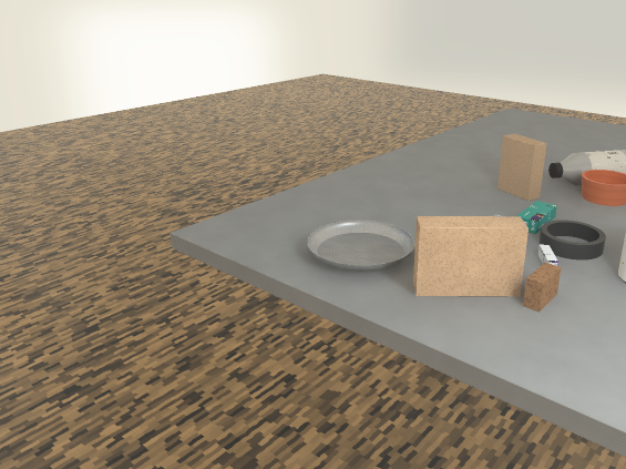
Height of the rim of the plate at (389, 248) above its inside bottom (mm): 15
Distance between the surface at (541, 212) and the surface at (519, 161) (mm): 145
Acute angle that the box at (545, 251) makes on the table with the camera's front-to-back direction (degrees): 8
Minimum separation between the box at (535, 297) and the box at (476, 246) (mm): 13
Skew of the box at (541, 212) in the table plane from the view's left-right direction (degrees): 50
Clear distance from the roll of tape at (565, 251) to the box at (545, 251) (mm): 8
